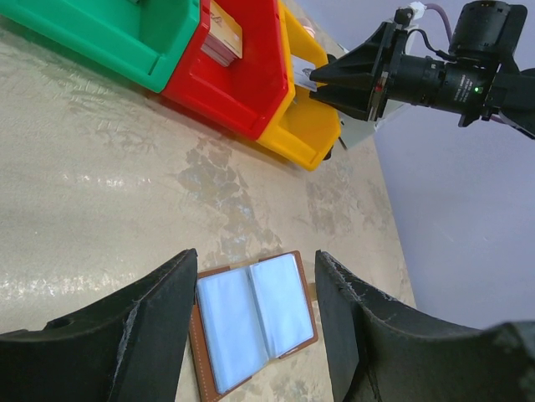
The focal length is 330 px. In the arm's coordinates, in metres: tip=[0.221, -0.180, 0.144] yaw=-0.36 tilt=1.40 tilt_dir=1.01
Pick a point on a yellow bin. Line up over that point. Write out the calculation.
Yellow bin: pixel (303, 130)
Where the gripper would land: (113, 296)
Offset right in the picture ≈ 0.208 m
Offset up in the picture ≈ 0.260 m
Picture right, in the arm's axes = (cos(yaw), sin(yaw)) = (cos(-0.36), sin(-0.36)) = (0.936, -0.352)
Picture up, in the arm's axes = (-sin(yaw), cos(yaw)) = (0.352, 0.936)
Move = offset right × picture right + offset up × picture up = 0.208 × (0.936, -0.352) + 0.260 × (0.352, 0.936) = (0.286, 0.170) m
Target = tip + move = (0.221, -0.180) + (0.286, 0.170) = (0.507, -0.010) m
Distance to move = √(0.286² + 0.170²) = 0.333 m
Lined up already (within 0.02 m)? 0.333 ≥ 0.02, so no
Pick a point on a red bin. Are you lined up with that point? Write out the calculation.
Red bin: pixel (214, 90)
Where the gripper would land: (113, 296)
Offset right in the picture ≈ 0.031 m
Offset up in the picture ≈ 0.185 m
Picture right, in the arm's axes = (cos(yaw), sin(yaw)) = (cos(-0.36), sin(-0.36)) = (0.936, -0.352)
Picture up, in the arm's axes = (-sin(yaw), cos(yaw)) = (0.352, 0.936)
Move = offset right × picture right + offset up × picture up = 0.031 × (0.936, -0.352) + 0.185 × (0.352, 0.936) = (0.094, 0.162) m
Target = tip + move = (0.221, -0.180) + (0.094, 0.162) = (0.315, -0.018) m
Distance to move = √(0.094² + 0.162²) = 0.187 m
Lined up (within 0.02 m)? 0.187 ≥ 0.02, so no
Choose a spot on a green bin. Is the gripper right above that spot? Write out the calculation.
Green bin: pixel (155, 27)
Where the gripper would land: (113, 296)
Offset right in the picture ≈ -0.030 m, after correcting for the viewing angle (in raw pixels, the point is right of the landing spot)
Offset up in the picture ≈ 0.224 m
Picture right, in the arm's axes = (cos(yaw), sin(yaw)) = (cos(-0.36), sin(-0.36)) = (0.936, -0.352)
Picture up, in the arm's axes = (-sin(yaw), cos(yaw)) = (0.352, 0.936)
Move = offset right × picture right + offset up × picture up = -0.030 × (0.936, -0.352) + 0.224 × (0.352, 0.936) = (0.051, 0.220) m
Target = tip + move = (0.221, -0.180) + (0.051, 0.220) = (0.272, 0.040) m
Distance to move = √(0.051² + 0.220²) = 0.226 m
Lined up (within 0.02 m)? 0.226 ≥ 0.02, so no
